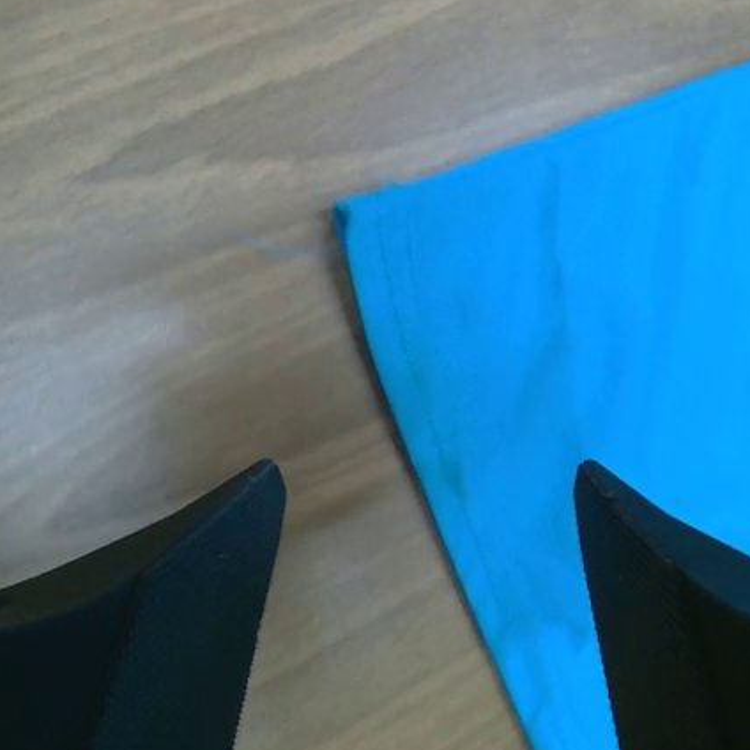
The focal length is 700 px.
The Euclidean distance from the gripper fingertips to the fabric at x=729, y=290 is 13.3 cm.
